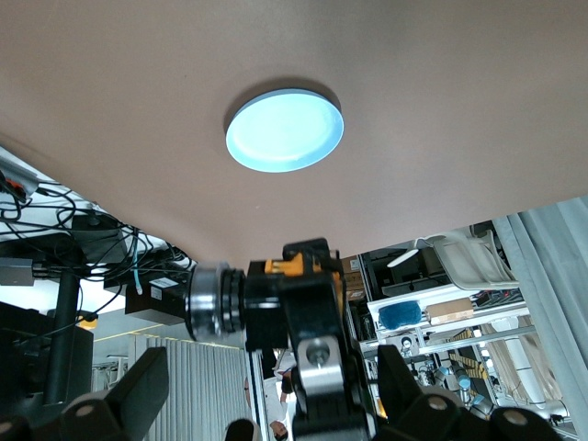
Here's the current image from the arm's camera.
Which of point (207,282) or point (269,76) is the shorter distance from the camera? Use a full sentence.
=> Comparing point (207,282) and point (269,76), the smaller distance from the camera belongs to point (207,282).
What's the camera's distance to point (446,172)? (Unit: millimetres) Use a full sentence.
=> From where the picture was taken, point (446,172) is about 785 millimetres away.
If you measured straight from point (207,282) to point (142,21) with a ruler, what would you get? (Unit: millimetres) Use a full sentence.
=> The segment joining point (207,282) and point (142,21) has a length of 301 millimetres.
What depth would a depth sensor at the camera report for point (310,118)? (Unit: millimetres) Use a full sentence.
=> Looking through the camera, point (310,118) is about 548 millimetres away.
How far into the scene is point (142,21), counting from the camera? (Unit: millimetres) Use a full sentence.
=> From the lens, point (142,21) is about 376 millimetres away.
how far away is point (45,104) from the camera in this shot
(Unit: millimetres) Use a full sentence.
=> Point (45,104) has a depth from the camera of 447 millimetres.
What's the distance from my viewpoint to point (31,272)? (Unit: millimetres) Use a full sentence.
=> Looking through the camera, point (31,272) is about 793 millimetres away.
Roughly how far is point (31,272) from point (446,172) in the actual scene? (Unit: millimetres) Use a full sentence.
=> As the crow flies, point (31,272) to point (446,172) is 957 millimetres.
